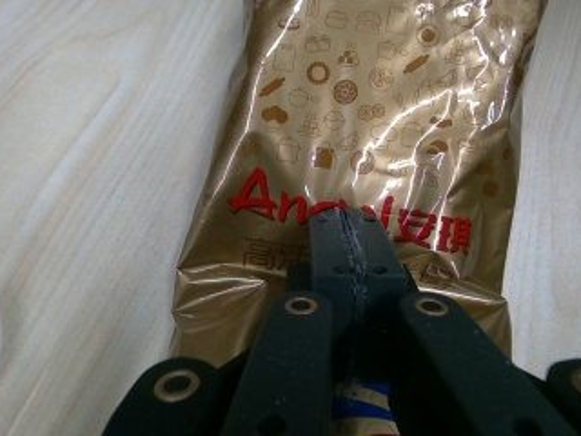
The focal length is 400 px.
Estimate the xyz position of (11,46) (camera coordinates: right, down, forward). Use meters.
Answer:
(-0.095, -0.059, 0.138)

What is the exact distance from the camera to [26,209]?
121 millimetres

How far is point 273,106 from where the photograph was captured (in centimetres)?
9.7

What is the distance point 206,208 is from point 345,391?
0.171ft

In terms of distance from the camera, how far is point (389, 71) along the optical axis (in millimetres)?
97

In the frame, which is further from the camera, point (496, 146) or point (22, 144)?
point (22, 144)

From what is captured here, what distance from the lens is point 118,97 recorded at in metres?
0.134

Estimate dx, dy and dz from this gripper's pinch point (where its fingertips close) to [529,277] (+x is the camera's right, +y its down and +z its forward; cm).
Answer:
(6.0, 1.1, 0.7)

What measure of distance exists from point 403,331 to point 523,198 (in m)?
0.090

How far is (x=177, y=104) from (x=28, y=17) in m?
0.064

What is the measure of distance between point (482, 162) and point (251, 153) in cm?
5.7

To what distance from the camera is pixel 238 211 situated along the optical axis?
0.096 metres

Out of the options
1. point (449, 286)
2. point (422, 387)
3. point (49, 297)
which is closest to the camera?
point (422, 387)

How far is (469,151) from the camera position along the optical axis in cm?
9.5

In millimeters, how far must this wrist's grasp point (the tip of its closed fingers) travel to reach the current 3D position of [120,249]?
65

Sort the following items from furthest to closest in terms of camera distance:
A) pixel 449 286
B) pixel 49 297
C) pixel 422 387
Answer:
pixel 49 297, pixel 449 286, pixel 422 387

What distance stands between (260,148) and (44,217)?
7.2 centimetres

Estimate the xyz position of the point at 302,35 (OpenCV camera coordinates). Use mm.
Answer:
(3, -45, 98)

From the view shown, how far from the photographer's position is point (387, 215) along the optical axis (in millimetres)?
95

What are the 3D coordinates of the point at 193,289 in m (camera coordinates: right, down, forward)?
(-0.023, 0.017, 0.095)

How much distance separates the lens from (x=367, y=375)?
0.077m

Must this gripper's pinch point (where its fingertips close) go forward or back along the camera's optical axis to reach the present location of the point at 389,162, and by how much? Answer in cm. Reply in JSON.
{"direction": "back", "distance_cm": 1.7}

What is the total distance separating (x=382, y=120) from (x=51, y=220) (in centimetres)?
10.0

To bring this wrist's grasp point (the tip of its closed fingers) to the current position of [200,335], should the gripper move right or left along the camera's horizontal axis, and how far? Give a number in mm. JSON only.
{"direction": "left", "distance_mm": 35}

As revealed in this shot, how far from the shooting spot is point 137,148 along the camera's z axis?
0.129 metres

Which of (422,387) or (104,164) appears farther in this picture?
(104,164)

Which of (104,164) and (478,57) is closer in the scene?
(478,57)
